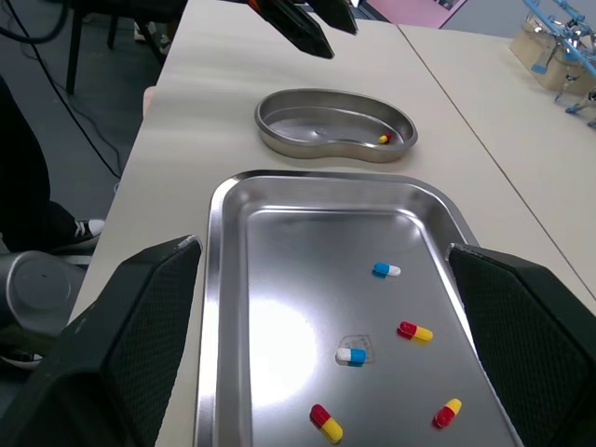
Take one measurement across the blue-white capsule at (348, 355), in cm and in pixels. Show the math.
True size ≈ 1.8 cm
Endpoints: (336, 355), (365, 355)
Size in the image = 365 - 336 = 29 px
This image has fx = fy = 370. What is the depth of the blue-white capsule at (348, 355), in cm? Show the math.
Distance = focal length × true size / size in the image = 370 × 1.8 / 29 = 23.0 cm
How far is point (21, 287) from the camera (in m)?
0.34
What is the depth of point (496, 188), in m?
0.39
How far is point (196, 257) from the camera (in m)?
0.10
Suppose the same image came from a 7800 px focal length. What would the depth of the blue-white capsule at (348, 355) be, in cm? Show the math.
Distance = focal length × true size / size in the image = 7800 × 1.8 / 29 = 484.1 cm
